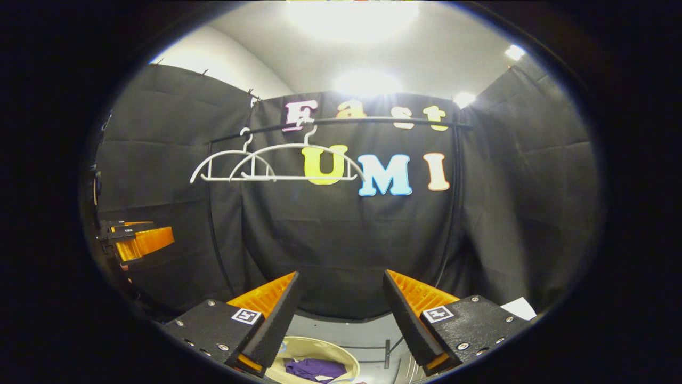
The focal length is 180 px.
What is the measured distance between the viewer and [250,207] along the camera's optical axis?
1133 mm

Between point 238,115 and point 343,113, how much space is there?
2.952 feet

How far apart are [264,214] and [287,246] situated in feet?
1.02

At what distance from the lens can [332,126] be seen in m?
1.16

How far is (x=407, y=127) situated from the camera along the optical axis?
1081mm

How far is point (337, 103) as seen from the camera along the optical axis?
1180mm

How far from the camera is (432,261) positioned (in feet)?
3.38

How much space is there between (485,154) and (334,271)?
134.9 centimetres

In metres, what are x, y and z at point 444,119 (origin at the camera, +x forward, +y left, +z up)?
(1.066, -0.821, 0.701)

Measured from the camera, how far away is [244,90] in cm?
111.7

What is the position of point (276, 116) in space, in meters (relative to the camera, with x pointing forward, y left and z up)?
(1.194, 0.544, 0.742)

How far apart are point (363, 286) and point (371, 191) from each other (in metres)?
0.76

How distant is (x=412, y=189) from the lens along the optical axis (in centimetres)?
104.5

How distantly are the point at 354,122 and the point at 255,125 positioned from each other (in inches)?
46.68

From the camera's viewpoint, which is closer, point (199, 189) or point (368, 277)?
point (199, 189)

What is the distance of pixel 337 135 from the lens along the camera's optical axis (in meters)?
1.15

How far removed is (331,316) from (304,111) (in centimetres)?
189.4

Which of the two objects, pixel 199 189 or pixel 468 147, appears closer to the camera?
pixel 199 189

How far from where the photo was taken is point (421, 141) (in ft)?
3.47

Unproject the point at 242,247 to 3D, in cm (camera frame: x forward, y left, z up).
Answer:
(112.1, 78.7, -46.2)
